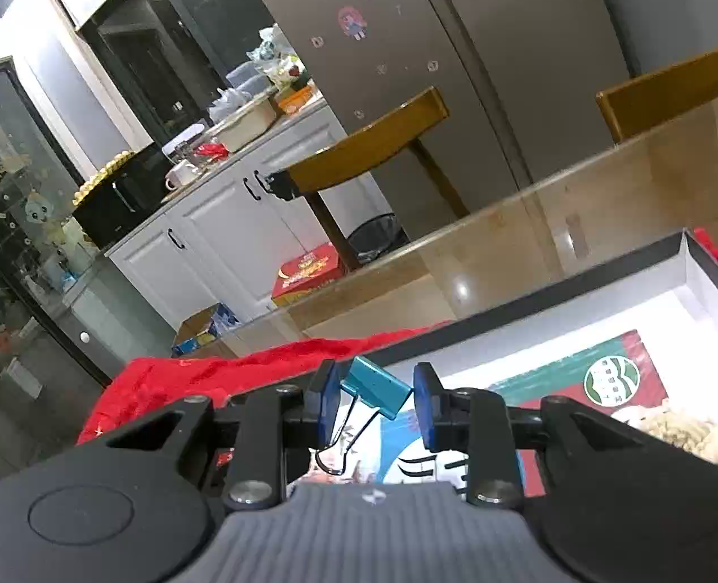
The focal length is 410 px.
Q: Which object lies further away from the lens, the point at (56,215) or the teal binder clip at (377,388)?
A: The point at (56,215) is farther.
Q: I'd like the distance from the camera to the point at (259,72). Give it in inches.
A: It's roughly 65.3 in from the lens.
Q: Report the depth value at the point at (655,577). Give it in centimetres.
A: 3.2 cm or so.
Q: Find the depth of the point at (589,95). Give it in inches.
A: The camera is 42.1 in from the point at (589,95).
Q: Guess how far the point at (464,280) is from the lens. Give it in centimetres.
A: Its depth is about 34.7 cm.
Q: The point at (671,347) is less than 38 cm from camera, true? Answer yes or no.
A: yes
